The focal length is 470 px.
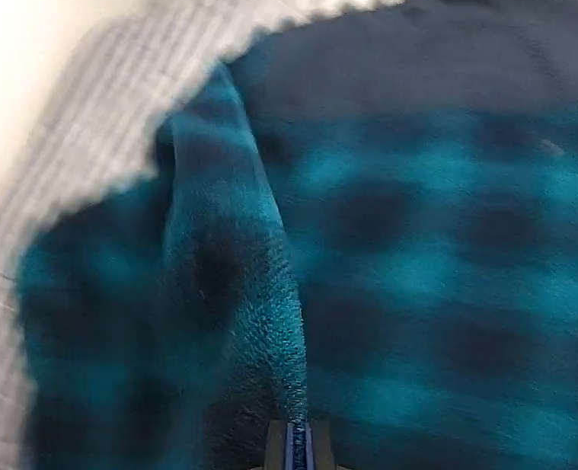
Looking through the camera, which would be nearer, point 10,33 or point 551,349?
point 551,349

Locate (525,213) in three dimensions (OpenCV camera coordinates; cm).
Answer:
(8.6, -1.0, 15.5)

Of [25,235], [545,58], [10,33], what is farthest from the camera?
[10,33]

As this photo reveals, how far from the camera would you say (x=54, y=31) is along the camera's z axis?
41.5 centimetres

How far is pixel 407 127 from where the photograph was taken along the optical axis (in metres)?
0.200

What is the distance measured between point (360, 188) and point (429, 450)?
0.344 ft

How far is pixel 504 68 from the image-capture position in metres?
0.199

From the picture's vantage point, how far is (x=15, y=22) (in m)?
0.379

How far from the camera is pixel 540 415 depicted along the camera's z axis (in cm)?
12.2

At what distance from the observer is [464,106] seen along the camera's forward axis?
0.637 ft

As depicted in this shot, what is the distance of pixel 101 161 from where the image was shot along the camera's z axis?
278 mm

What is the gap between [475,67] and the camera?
0.206 metres

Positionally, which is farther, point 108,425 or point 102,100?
point 102,100

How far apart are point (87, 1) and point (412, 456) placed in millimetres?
525

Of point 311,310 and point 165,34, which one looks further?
point 165,34

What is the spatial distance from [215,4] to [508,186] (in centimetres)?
28.5

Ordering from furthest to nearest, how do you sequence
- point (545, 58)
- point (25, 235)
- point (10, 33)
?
1. point (10, 33)
2. point (25, 235)
3. point (545, 58)

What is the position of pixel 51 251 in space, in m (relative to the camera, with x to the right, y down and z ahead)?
(-0.126, 0.005, 0.225)

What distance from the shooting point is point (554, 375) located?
0.417 ft

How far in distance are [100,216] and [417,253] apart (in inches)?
6.28

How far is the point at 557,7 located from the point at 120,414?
303 millimetres

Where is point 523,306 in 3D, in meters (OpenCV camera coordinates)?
(0.079, 0.022, 0.141)
